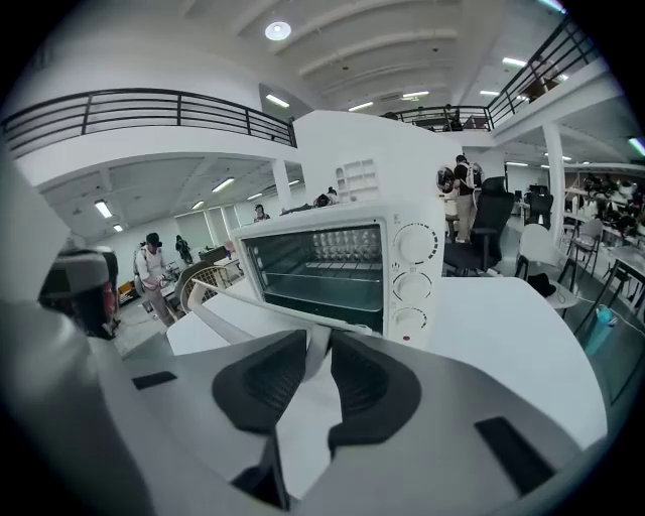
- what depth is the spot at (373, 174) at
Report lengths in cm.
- Approximately 308.4 centimeters.
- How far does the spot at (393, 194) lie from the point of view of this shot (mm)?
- Approximately 3074 millimeters.
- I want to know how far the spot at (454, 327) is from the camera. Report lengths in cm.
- Approximately 24.7 centimeters.
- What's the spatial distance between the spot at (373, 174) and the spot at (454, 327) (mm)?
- Approximately 3582 millimeters.
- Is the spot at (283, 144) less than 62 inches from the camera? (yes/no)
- No.
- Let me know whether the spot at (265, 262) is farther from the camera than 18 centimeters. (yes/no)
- Yes.
